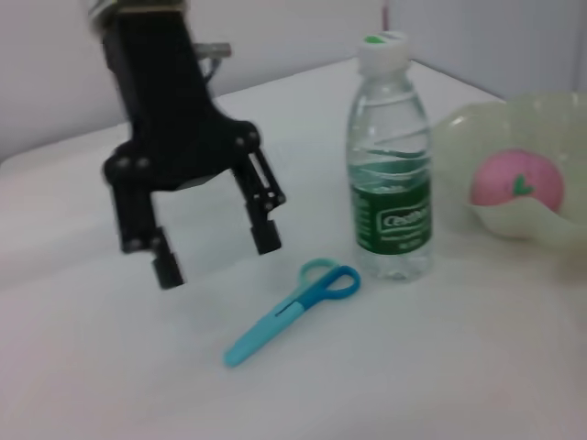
Question: If the left half of the photo were blacked out, could you still see the part of the fruit plate at (543, 124)?
Answer: Yes.

Question: With y measured downward from the top of the image, whose center has the lower y number, the bottle at (388, 141) or the scissors?
Answer: The bottle.

